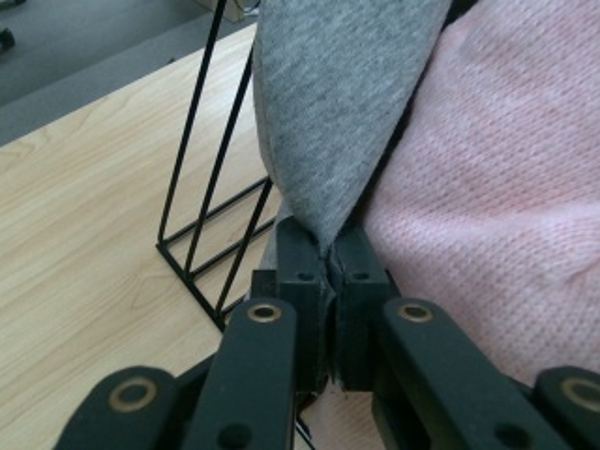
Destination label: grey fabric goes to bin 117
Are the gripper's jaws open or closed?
Closed, pinching grey fabric

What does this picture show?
A dark gripper pinches a piece of grey fabric beside a pink knitted item and a black wire frame, with a light wooden surface below.

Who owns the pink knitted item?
Can't tell from the photo

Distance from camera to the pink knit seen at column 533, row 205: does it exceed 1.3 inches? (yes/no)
yes

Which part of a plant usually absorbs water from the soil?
The roots

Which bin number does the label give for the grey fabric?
The label says it goes to bin 117.

